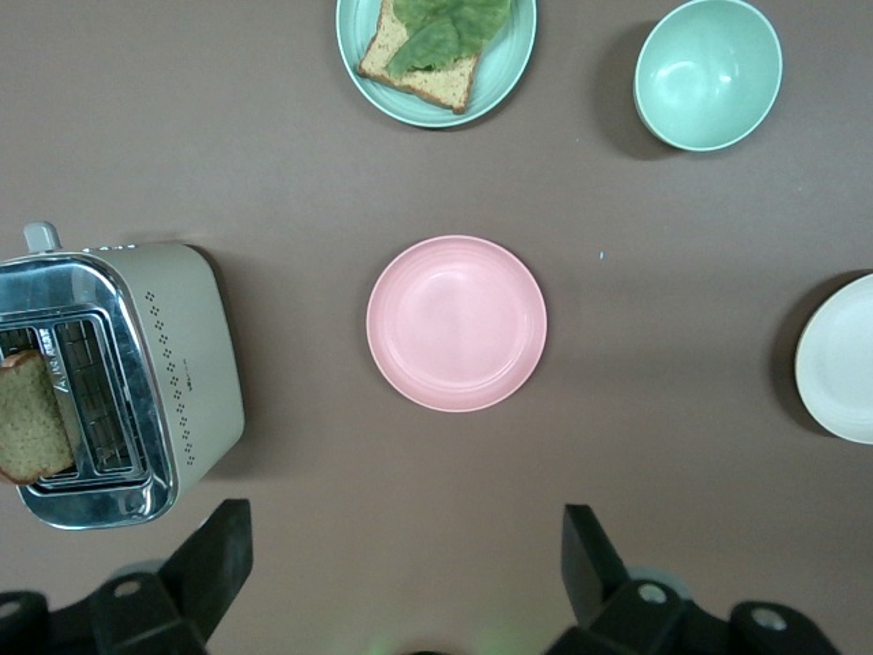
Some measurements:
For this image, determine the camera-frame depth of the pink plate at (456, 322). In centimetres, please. Its depth is about 60.4 cm.
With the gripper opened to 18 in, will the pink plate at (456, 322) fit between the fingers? Yes.
